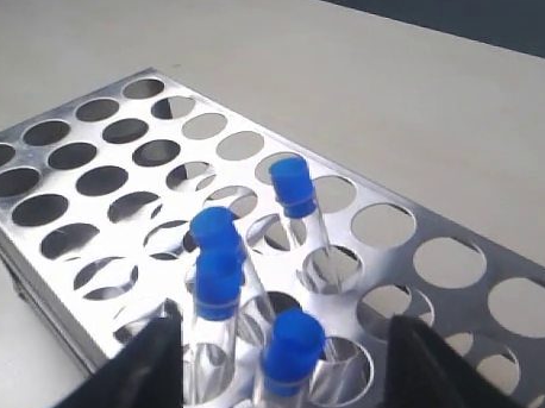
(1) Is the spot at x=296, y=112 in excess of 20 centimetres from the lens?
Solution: yes
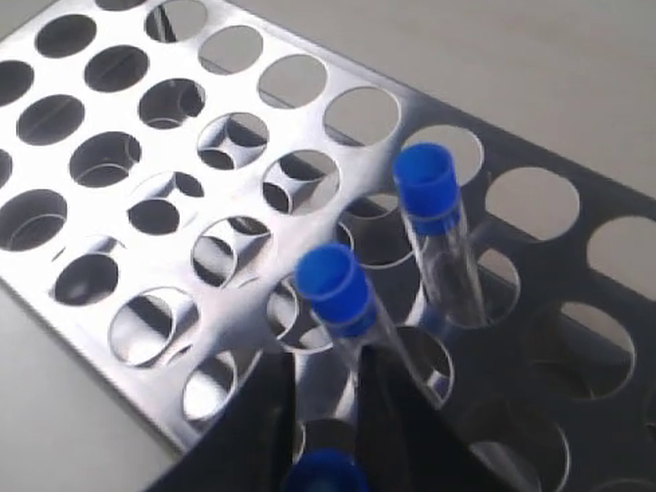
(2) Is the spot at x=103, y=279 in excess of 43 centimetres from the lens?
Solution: no
